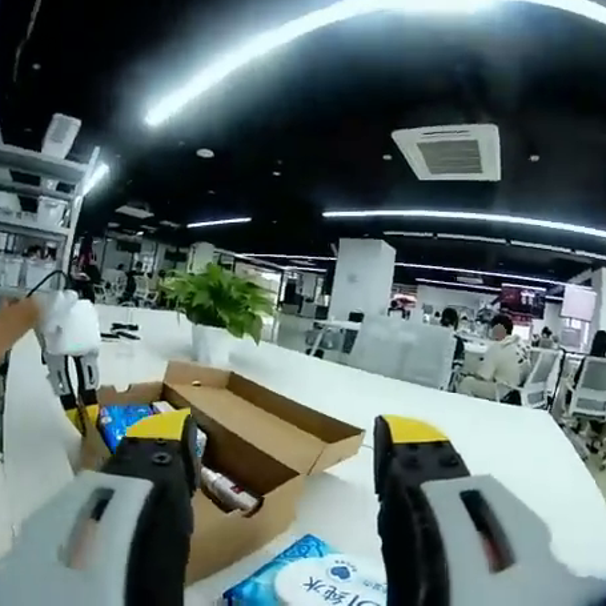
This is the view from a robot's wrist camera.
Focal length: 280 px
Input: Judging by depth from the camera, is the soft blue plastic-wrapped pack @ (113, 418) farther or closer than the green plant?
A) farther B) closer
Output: B)
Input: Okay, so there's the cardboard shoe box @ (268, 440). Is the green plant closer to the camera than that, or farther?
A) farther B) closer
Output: A)
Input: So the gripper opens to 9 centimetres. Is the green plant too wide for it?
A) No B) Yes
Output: B)
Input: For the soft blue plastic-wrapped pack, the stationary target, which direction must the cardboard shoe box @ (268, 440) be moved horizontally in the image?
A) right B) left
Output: B)
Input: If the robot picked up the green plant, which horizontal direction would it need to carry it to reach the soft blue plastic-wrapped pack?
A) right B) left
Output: B)
